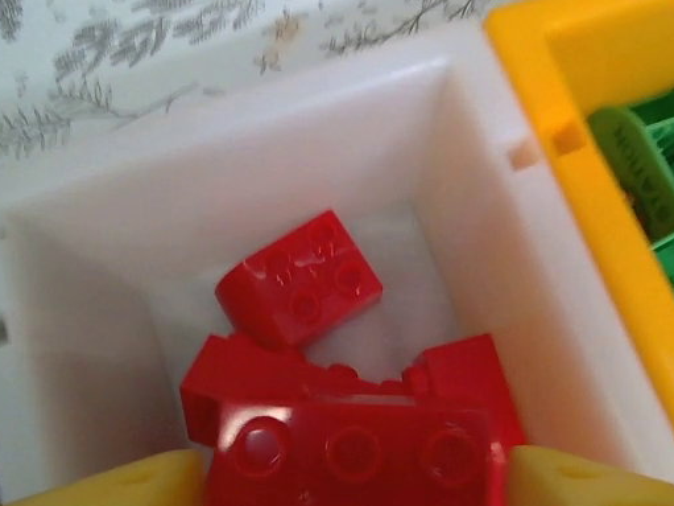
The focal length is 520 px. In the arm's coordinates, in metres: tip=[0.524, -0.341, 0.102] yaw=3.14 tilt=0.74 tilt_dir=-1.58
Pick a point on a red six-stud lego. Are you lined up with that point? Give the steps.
Red six-stud lego: at (354, 502)
Where the gripper would land, going straight down: (354, 471)
Gap right in the image ≈ 0.000 m
Gap up in the image ≈ -0.004 m
Image right, in the arm's axes = (cos(yaw), sin(yaw)) = (cos(3.14), sin(3.14)) = (-1.000, 0.002)
Image up, in the arm's axes = (-sin(yaw), cos(yaw)) = (-0.002, -1.000)
Move = gap right × image right + gap up × image up = 0.000 × (-1.000, 0.002) + (-0.004) × (-0.002, -1.000) = (0.000, 0.004) m
Goal = tip + move = (0.524, -0.341) + (0.000, 0.004) = (0.524, -0.337) m
Distance to move = √(0.000² + 0.004²) = 0.004 m
Lined up (within 0.02 m)? 0.004 < 0.02, so yes
